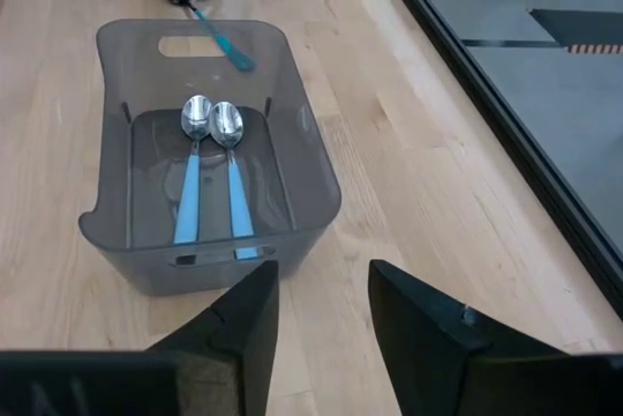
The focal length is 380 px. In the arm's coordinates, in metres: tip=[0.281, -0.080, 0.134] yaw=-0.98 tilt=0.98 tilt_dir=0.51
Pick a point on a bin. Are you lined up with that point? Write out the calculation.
Bin: pixel (204, 150)
Spot straight below the gripper: (274, 380)
Gap right in the picture ≈ -0.066 m
Gap up in the picture ≈ 0.179 m
Picture right, in the arm's axes = (cos(yaw), sin(yaw)) = (cos(-0.98), sin(-0.98)) = (0.557, -0.830)
Picture up, in the arm's axes = (-sin(yaw), cos(yaw)) = (0.830, 0.557)
Move = gap right * picture right + gap up * picture up = -0.066 * (0.557, -0.830) + 0.179 * (0.830, 0.557) = (0.112, 0.154) m
Goal = tip + move = (0.281, -0.080) + (0.112, 0.154) = (0.393, 0.074) m
Length of the move = sqrt(0.112^2 + 0.154^2) = 0.190 m
Lined up (within 0.02 m)? 0.190 >= 0.02, so no
